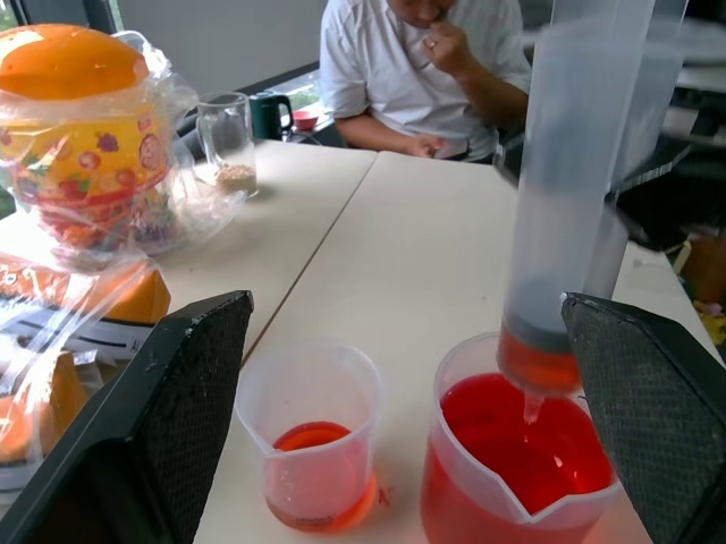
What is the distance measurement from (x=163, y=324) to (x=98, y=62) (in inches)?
16.40

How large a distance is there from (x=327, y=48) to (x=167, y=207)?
70.9cm

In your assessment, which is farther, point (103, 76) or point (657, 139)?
point (103, 76)

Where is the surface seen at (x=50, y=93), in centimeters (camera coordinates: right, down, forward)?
(-25.6, -14.8, 36.5)

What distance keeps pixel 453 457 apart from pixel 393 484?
0.344 feet

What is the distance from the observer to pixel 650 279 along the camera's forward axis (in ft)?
1.531

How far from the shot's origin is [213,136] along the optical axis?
1.857 ft

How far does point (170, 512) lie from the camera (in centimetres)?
6.3

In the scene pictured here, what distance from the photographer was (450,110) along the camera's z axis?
1064mm

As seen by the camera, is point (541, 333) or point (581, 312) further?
point (541, 333)

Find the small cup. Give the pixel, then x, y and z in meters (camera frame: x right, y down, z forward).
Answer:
(315, 450), at (-0.022, 0.085, 0.214)

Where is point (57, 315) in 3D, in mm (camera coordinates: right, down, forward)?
(-211, 30, 307)

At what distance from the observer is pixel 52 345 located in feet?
0.946

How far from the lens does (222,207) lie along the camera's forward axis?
0.534m

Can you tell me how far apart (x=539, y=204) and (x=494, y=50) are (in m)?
1.046

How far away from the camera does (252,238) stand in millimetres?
520

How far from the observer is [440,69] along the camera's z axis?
974mm

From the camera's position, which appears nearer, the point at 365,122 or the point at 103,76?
the point at 103,76
